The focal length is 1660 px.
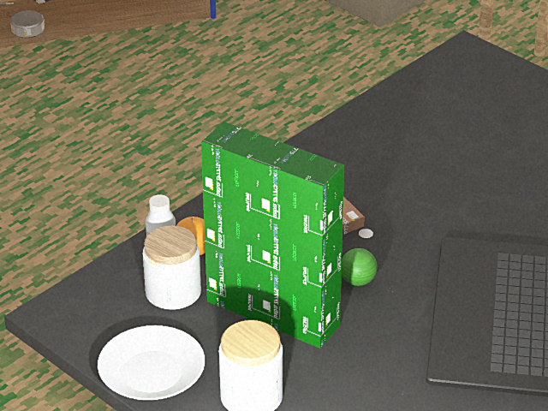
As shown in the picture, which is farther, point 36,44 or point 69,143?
point 36,44

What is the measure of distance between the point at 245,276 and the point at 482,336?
0.356 meters

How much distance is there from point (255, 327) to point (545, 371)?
1.390ft

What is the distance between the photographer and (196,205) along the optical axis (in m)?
2.690

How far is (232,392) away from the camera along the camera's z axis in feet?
7.513

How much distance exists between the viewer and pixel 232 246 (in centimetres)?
240.5

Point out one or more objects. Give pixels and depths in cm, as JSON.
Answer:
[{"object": "plate", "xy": [151, 362], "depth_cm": 239.7}, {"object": "box", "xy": [273, 232], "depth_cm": 234.2}]

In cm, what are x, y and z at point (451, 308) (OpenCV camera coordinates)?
(26.4, 15.3, 247.3)

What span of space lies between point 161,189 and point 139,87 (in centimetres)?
41.6

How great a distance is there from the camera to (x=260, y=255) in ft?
7.818

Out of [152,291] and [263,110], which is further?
[263,110]

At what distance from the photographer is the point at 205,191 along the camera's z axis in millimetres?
2371

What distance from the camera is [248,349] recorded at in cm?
226.0

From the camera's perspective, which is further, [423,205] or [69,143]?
[69,143]

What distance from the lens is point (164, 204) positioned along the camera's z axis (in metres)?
2.491

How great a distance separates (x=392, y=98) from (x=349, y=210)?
35.1 centimetres

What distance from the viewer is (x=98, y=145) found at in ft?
12.819

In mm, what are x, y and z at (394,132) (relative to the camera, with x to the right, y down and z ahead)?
(206, -125, 2844)
